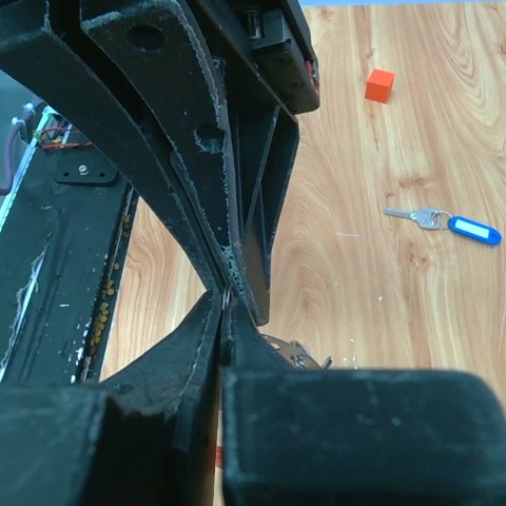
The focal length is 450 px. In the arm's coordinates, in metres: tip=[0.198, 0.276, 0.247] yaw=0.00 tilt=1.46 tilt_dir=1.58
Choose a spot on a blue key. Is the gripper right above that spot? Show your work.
Blue key: at (459, 225)
Where the gripper would land: (242, 441)
Offset right in the image ~ 0.203 m
Offset up in the image ~ 0.186 m
Image right, in the arm's axes = (cos(yaw), sin(yaw)) = (cos(0.00), sin(0.00)) = (1.000, 0.000)
Image up, in the arm's axes = (-sin(yaw), cos(yaw)) = (0.000, 1.000)
Move = offset right * image right + offset up * image up = 0.203 * (1.000, 0.000) + 0.186 * (0.000, 1.000) = (0.203, 0.186) m
New position = tip + move = (0.198, 0.276) + (0.203, 0.186) = (0.401, 0.462) m
Distance to move = sqrt(0.203**2 + 0.186**2) = 0.275 m
Lined up (within 0.02 m)? 0.275 >= 0.02, so no
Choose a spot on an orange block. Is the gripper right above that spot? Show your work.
Orange block: at (378, 84)
Where the gripper would land: (242, 441)
Offset right in the image ~ 0.154 m
Offset up in the image ~ 0.372 m
Image right, in the arm's axes = (cos(yaw), sin(yaw)) = (cos(0.00), sin(0.00)) = (1.000, 0.000)
Image up, in the arm's axes = (-sin(yaw), cos(yaw)) = (0.000, 1.000)
Move = offset right * image right + offset up * image up = 0.154 * (1.000, 0.000) + 0.372 * (0.000, 1.000) = (0.154, 0.372) m
New position = tip + move = (0.198, 0.276) + (0.154, 0.372) = (0.352, 0.648) m
Distance to move = sqrt(0.154**2 + 0.372**2) = 0.403 m
Lined up (within 0.02 m)? 0.403 >= 0.02, so no
